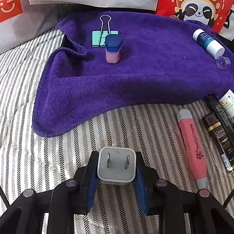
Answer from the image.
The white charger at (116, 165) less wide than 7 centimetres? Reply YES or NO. YES
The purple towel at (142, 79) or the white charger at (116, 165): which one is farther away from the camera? the purple towel
